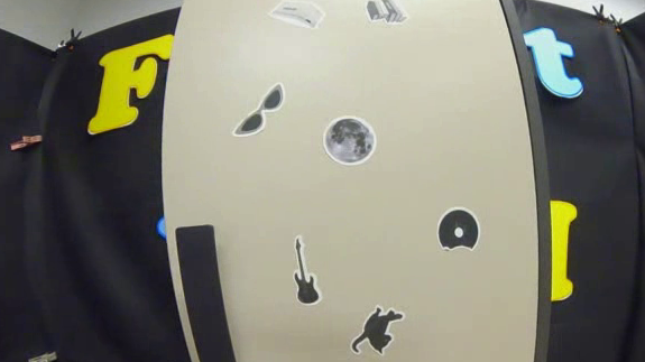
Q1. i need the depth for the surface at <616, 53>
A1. The camera is 103 centimeters from the surface at <616, 53>.

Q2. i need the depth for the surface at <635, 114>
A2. The camera is 97 centimeters from the surface at <635, 114>.

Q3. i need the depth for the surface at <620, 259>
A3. The camera is 90 centimeters from the surface at <620, 259>.

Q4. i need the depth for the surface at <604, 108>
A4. The camera is 100 centimeters from the surface at <604, 108>.

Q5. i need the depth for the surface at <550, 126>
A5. The camera is 102 centimeters from the surface at <550, 126>.

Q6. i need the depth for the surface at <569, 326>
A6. The camera is 90 centimeters from the surface at <569, 326>.

